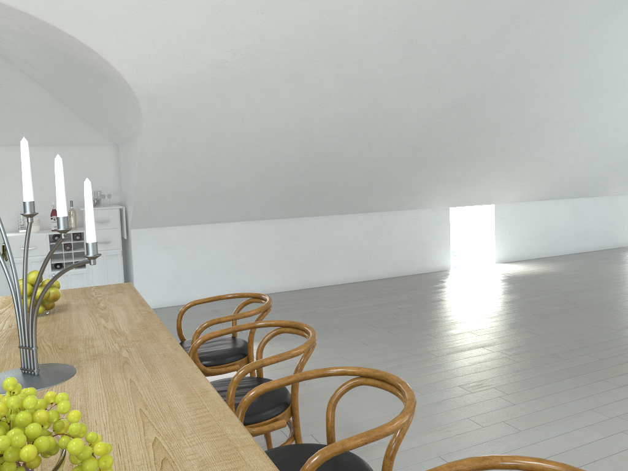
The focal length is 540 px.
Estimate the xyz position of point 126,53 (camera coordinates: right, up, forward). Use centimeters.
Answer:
(-138, 122, 400)

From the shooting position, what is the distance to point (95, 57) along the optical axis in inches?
159

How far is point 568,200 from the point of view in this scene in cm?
884

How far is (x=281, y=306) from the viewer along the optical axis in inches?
234

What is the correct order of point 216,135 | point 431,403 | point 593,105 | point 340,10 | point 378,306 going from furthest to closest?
1. point 593,105
2. point 378,306
3. point 216,135
4. point 340,10
5. point 431,403

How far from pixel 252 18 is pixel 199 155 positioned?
5.26ft

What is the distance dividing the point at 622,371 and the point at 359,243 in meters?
3.87

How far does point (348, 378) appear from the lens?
3.77 meters

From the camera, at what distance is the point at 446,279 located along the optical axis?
7.17 metres

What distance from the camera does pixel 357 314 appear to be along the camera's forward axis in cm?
549

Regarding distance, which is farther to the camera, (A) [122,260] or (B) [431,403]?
(A) [122,260]

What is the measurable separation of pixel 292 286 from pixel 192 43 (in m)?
3.54

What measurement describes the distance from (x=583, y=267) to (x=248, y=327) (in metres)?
6.52

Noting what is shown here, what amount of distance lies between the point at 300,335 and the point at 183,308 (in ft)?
3.24

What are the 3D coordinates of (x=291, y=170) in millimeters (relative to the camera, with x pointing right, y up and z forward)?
(-243, 524, 5890)

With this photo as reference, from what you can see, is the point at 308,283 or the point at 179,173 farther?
the point at 308,283

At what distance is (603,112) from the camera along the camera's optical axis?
6769mm

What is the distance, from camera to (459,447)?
9.07 feet

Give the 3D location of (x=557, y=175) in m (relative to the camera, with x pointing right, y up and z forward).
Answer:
(3.56, 0.64, 7.94)

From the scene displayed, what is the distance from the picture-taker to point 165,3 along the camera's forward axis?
12.3 ft

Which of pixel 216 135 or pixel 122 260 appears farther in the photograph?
pixel 122 260

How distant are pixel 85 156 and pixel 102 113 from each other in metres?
1.15

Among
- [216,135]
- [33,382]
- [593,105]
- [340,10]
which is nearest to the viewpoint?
[33,382]
